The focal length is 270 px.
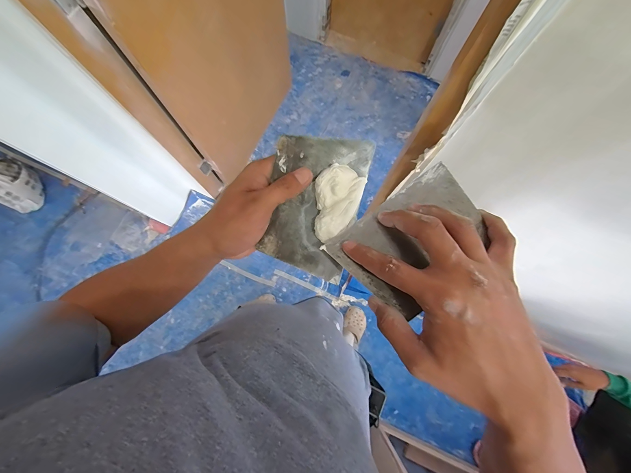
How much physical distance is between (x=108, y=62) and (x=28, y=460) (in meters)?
0.918

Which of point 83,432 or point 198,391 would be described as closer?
point 83,432

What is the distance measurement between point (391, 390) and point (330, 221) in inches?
54.30

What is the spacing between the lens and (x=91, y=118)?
3.868 ft

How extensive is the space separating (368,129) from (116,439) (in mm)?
1752

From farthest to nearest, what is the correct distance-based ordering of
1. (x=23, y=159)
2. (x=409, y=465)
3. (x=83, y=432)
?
1. (x=23, y=159)
2. (x=409, y=465)
3. (x=83, y=432)

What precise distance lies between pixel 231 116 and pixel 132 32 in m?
0.619

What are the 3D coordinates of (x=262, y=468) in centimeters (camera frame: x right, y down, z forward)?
(-4.2, 18.4, 21.2)

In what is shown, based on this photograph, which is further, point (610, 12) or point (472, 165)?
point (472, 165)

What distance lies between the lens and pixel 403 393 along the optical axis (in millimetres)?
1314

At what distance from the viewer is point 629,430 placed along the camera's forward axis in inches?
38.57

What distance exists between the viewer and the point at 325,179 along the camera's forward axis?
0.255m

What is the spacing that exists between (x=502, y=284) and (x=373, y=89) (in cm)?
184.0

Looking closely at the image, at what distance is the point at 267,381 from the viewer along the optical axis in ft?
0.987

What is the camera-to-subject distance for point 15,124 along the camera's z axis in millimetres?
1069

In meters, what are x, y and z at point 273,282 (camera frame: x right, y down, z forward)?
(-0.228, 0.250, 1.449)

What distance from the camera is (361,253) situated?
23.6 centimetres

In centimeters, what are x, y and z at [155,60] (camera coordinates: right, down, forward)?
(-54.9, -60.5, 91.8)

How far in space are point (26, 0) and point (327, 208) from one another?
87.3cm

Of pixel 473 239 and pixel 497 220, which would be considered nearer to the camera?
pixel 473 239

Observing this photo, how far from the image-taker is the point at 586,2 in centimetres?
20.8

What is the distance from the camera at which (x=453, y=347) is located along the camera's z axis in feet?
0.607

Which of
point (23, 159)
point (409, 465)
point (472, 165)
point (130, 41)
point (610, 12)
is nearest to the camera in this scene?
point (610, 12)
